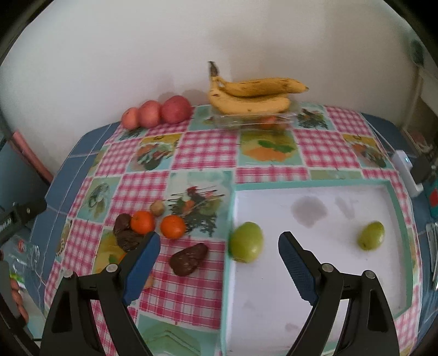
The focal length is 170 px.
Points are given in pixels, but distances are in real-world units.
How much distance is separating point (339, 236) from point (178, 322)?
25.1cm

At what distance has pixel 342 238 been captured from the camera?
0.18 metres

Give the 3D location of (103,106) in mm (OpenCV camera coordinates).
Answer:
(-432, -310, 468)

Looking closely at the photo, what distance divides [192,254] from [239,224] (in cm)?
7.7

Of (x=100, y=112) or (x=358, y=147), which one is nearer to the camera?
(x=358, y=147)

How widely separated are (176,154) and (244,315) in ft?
1.00

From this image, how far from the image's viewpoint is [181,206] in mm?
268

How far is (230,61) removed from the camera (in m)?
0.34

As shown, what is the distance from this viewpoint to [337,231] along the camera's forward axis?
0.19 meters

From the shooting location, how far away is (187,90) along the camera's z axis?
1.389ft

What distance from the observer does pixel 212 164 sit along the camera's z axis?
30.0cm

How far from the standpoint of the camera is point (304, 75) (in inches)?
12.91

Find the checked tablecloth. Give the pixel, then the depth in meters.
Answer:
(205, 149), 0.325 meters

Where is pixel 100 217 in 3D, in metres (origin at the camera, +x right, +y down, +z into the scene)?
(-0.246, 0.060, 0.283)

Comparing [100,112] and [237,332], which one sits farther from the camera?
[100,112]

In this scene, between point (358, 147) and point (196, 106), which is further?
point (196, 106)

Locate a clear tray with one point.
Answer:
[254, 119]

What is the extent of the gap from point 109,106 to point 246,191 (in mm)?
583

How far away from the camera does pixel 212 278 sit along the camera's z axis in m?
0.20
